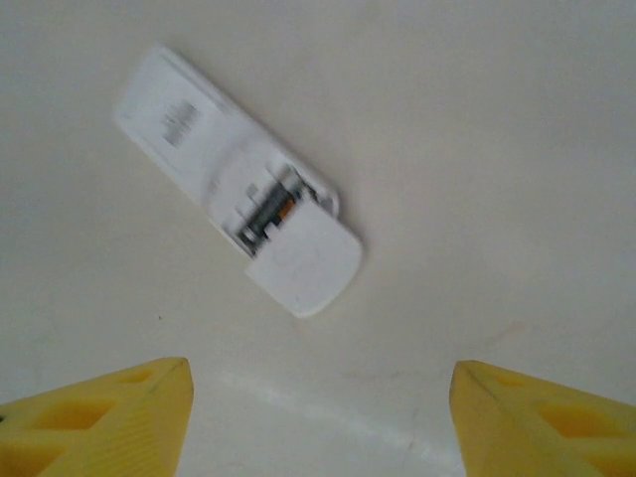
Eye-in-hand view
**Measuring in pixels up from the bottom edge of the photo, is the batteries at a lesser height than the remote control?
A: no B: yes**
B

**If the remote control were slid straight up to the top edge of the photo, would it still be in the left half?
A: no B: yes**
B

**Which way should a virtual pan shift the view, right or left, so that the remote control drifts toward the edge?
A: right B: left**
A

